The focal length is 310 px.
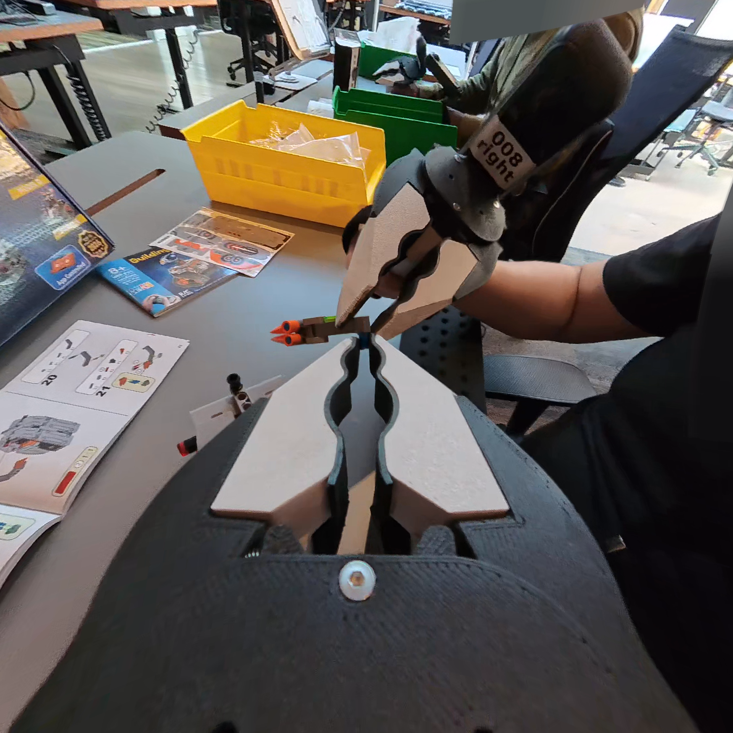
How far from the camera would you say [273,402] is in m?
0.094

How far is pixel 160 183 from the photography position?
56.1 cm

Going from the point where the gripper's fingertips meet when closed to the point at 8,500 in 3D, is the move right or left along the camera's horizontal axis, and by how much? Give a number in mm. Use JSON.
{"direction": "left", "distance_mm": 267}

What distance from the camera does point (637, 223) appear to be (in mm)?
2487

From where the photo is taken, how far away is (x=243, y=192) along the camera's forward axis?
0.518 m

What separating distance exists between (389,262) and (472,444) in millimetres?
114

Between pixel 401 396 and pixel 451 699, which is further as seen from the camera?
pixel 401 396

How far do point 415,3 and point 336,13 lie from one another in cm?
161.6

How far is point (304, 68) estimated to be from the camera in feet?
4.303

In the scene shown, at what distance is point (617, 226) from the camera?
2.414m

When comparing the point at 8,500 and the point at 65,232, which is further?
the point at 65,232

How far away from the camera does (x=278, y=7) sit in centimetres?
92.0

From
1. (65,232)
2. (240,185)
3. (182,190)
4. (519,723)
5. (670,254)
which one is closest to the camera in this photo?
(519,723)

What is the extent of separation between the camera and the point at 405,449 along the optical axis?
7.8 centimetres

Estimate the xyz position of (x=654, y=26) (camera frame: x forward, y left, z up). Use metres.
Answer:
(2.608, -2.446, 2.880)

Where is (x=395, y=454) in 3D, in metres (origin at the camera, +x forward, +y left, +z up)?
(0.077, -0.007, -0.022)

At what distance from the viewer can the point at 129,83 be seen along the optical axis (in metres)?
3.111

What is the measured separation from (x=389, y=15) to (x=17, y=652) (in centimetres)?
454.2

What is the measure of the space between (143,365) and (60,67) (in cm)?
362.2

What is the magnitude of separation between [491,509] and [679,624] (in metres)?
0.256

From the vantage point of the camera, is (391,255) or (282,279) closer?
(391,255)

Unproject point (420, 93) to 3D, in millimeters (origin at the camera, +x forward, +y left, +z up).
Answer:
(956, -168, 848)

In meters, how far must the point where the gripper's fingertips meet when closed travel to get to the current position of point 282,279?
0.324

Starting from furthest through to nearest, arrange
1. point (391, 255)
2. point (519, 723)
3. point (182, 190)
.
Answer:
point (182, 190)
point (391, 255)
point (519, 723)

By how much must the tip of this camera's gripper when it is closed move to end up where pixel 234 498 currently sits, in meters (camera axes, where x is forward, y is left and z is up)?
(-0.086, 0.028, -0.043)

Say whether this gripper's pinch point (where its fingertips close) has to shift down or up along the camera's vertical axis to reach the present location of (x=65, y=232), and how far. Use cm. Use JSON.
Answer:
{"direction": "up", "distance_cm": 13.5}

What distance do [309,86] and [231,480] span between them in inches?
59.80
